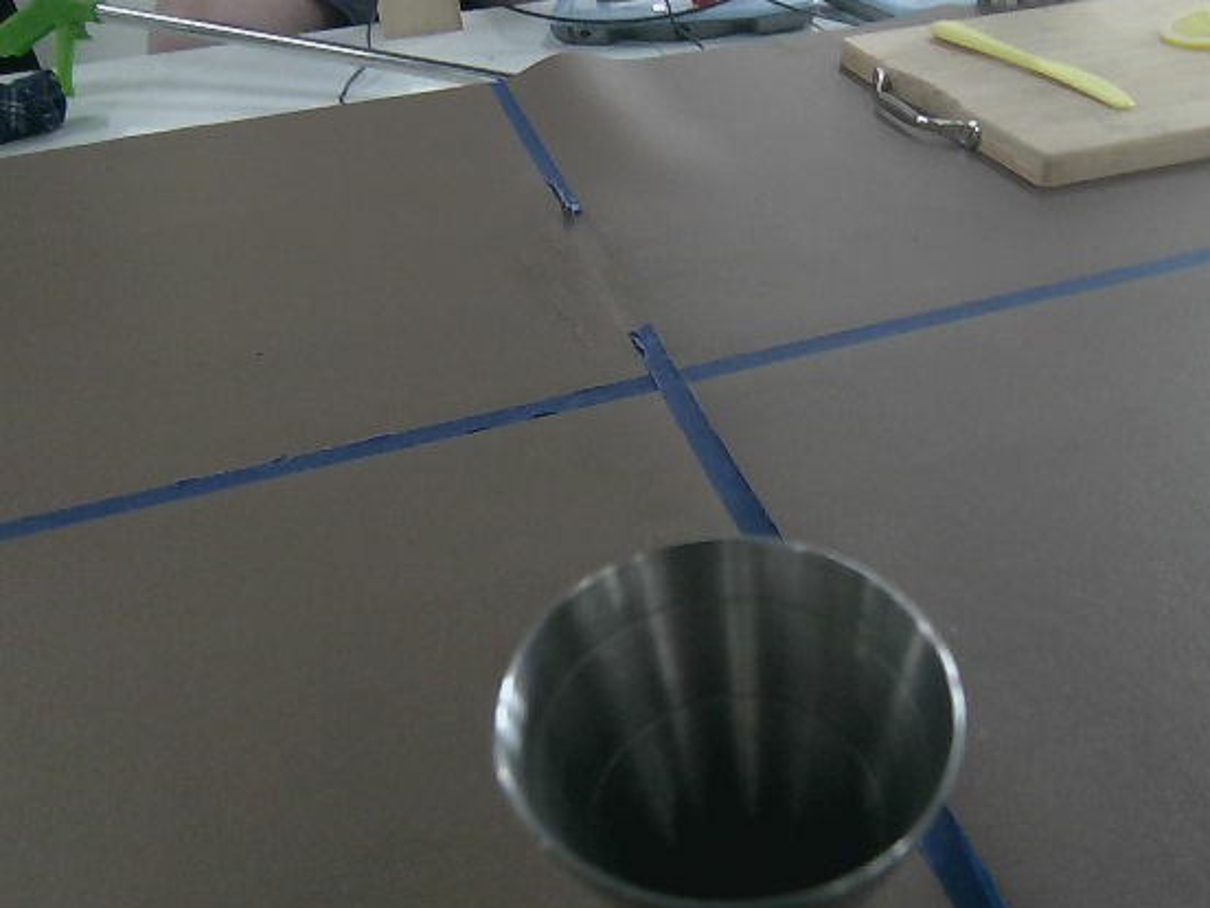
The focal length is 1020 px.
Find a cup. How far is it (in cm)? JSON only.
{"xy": [728, 738], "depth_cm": 19.6}
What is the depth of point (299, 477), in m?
0.34
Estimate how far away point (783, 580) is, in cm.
18.8
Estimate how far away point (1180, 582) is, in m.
0.27
